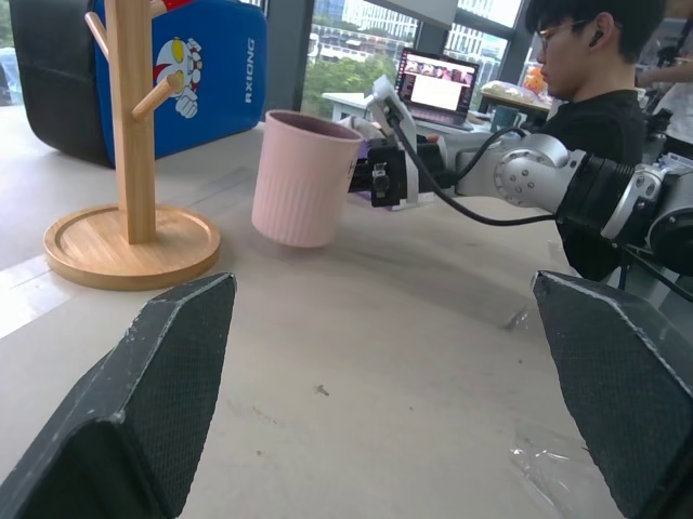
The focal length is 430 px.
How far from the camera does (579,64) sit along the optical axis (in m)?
0.808

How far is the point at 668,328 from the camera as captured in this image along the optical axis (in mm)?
66

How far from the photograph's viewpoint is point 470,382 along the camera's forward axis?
0.866 feet

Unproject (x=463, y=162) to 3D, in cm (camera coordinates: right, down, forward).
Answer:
(11.1, -9.4, 40.6)

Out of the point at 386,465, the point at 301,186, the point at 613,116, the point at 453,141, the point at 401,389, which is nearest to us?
the point at 386,465

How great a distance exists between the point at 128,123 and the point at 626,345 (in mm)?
295

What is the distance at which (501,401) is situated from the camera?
0.253 meters

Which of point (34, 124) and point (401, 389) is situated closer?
point (401, 389)

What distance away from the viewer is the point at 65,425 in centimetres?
5.5

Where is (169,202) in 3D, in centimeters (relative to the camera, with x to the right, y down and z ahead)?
(-17.3, -5.7, 41.5)

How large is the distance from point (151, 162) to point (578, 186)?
33.0 cm

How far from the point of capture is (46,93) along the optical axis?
42.8 centimetres

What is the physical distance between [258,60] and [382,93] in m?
0.340

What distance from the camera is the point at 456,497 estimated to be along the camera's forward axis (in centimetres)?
19.4

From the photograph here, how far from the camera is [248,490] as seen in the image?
181 mm

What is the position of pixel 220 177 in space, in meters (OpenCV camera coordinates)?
(-0.149, -0.098, 0.501)

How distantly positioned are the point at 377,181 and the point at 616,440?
0.342 m

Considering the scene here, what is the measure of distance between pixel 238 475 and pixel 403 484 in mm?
74

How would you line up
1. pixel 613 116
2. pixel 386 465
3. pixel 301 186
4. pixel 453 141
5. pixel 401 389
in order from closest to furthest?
pixel 386 465 → pixel 401 389 → pixel 301 186 → pixel 453 141 → pixel 613 116

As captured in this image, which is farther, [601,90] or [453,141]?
[601,90]

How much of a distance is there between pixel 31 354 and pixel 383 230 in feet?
1.045

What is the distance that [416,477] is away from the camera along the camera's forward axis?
7.88 inches

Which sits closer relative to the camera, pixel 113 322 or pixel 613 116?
pixel 113 322
